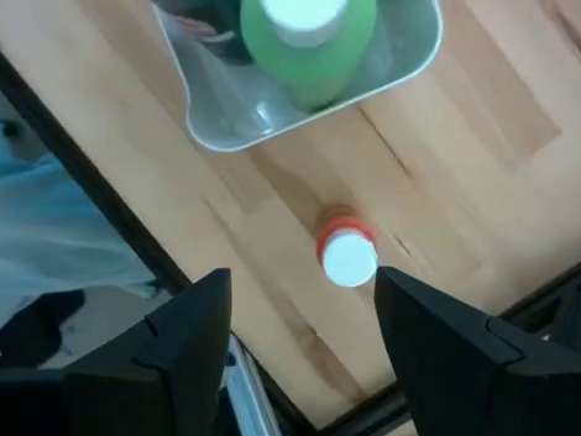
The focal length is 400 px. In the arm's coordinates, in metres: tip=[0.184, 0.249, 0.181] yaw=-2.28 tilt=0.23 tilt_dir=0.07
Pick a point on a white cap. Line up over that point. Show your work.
White cap: at (349, 258)
Spot straight below the gripper: (332, 193)
Error right in the image ≈ 0.012 m
Error up in the image ≈ -0.019 m
Image right, in the arm's axes = (cos(yaw), sin(yaw)) = (cos(-2.28), sin(-2.28)) = (-0.651, -0.759)
Image up, in the arm's axes = (-sin(yaw), cos(yaw)) = (0.759, -0.651)
Move = error right × image right + error up × image up = 0.012 × (-0.651, -0.759) + (-0.019) × (0.759, -0.651) = (-0.022, 0.003) m
Goal = tip + move = (0.184, 0.249) + (-0.022, 0.003) = (0.162, 0.252) m
Length of the move = √((-0.022)² + 0.003²) = 0.022 m
Lined up before moving (within 0.02 m)? 0.022 ≥ 0.02, so no
